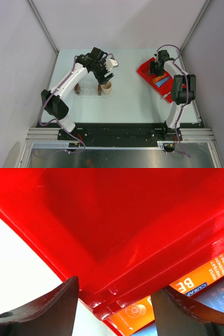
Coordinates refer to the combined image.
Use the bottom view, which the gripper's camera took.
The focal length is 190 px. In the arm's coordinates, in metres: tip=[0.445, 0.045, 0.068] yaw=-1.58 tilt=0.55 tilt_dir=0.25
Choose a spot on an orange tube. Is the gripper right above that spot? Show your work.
Orange tube: pixel (199, 282)
Where the gripper would land: (114, 280)
Error right in the image ≈ 0.070 m
Error up in the image ≈ -0.006 m
Image right, in the arm's axes = (cos(yaw), sin(yaw)) = (cos(-1.58), sin(-1.58)) = (-0.009, -1.000)
Image up, in the arm's axes = (-sin(yaw), cos(yaw)) = (1.000, -0.009)
Move = error right × image right + error up × image up = 0.070 × (-0.009, -1.000) + (-0.006) × (1.000, -0.009) = (-0.007, -0.070) m
New position = tip + move = (0.445, 0.045) + (-0.007, -0.070) = (0.438, -0.025) m
Distance to move = √((-0.007)² + (-0.070)²) = 0.070 m
Lined up (within 0.02 m)? 0.070 ≥ 0.02, so no
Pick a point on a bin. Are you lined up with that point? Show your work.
Bin: pixel (118, 201)
Where the gripper would land: (114, 280)
Error right in the image ≈ -0.004 m
Error up in the image ≈ 0.058 m
Image right, in the arm's axes = (cos(yaw), sin(yaw)) = (cos(-1.58), sin(-1.58)) = (-0.009, -1.000)
Image up, in the arm's axes = (-sin(yaw), cos(yaw)) = (1.000, -0.009)
Move = error right × image right + error up × image up = -0.004 × (-0.009, -1.000) + 0.058 × (1.000, -0.009) = (0.058, 0.003) m
New position = tip + move = (0.445, 0.045) + (0.058, 0.003) = (0.503, 0.048) m
Distance to move = √(0.058² + 0.003²) = 0.058 m
Lined up (within 0.02 m)? 0.058 ≥ 0.02, so no
